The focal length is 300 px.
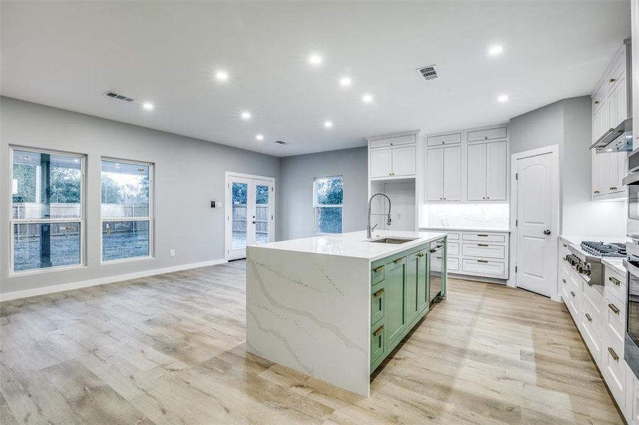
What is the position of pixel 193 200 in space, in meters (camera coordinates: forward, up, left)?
(6.42, 0.27, 2.70)

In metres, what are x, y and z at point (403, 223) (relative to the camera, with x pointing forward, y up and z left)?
(6.25, -0.23, -1.75)

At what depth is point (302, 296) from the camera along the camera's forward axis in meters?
2.26

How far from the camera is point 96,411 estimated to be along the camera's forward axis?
186 centimetres

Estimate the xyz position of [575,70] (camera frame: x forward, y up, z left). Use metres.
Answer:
(3.25, 1.55, -2.79)

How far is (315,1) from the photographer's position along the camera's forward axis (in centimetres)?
221

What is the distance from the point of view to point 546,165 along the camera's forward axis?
170 inches

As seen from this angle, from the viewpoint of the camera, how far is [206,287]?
4793mm

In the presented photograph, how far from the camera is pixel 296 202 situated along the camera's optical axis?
27.4 feet

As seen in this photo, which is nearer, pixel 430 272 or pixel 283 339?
pixel 283 339

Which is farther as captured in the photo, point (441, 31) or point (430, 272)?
point (430, 272)

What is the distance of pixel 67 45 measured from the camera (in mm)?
2799

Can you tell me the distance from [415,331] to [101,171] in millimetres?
5460

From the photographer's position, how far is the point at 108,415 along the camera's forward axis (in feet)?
5.96

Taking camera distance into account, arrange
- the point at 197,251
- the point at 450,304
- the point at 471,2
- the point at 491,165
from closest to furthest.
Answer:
1. the point at 471,2
2. the point at 450,304
3. the point at 491,165
4. the point at 197,251

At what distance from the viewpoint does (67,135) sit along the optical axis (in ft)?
15.2

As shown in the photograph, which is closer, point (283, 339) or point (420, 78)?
point (283, 339)

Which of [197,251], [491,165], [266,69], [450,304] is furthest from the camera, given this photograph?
[197,251]

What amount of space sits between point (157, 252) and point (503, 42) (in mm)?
6147

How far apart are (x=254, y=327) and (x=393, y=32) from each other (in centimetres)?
280

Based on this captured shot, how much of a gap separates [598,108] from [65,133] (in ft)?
24.3

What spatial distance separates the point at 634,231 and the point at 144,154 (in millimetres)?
6462

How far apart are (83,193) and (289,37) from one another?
4441 millimetres
